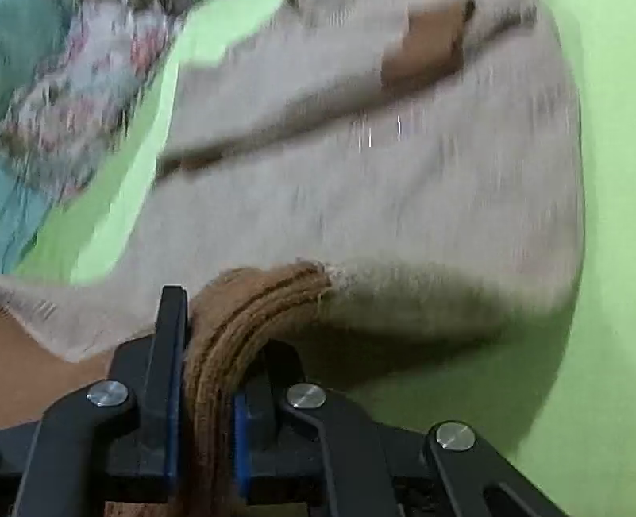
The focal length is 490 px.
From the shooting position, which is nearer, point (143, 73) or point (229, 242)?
point (229, 242)

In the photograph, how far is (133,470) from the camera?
0.067 m

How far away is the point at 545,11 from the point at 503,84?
0.186ft

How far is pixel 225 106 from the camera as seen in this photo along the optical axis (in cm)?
50.4

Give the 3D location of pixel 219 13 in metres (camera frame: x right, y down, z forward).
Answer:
(-0.146, -0.390, 0.704)

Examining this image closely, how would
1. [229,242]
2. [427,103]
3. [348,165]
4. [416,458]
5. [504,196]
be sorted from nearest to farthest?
[416,458], [504,196], [427,103], [348,165], [229,242]

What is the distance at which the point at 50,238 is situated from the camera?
76.3cm

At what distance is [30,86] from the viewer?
2.525 feet

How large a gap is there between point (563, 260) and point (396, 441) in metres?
0.135

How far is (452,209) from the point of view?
250 millimetres

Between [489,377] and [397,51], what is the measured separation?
249 millimetres

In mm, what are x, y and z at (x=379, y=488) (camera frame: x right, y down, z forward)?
(10, 32, 64)

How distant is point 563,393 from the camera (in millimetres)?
179

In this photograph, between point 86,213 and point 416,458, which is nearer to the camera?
point 416,458

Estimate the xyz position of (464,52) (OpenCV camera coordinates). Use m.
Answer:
(0.104, -0.132, 0.301)

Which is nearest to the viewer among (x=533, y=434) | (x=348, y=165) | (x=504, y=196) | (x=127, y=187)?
(x=533, y=434)

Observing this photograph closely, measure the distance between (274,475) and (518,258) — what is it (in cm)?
16.3

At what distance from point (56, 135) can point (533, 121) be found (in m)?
0.818

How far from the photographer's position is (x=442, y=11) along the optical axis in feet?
1.078

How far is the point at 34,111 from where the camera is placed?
2.507 feet

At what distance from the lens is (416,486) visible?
0.075 m

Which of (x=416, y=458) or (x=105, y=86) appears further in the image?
(x=105, y=86)

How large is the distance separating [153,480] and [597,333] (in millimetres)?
180
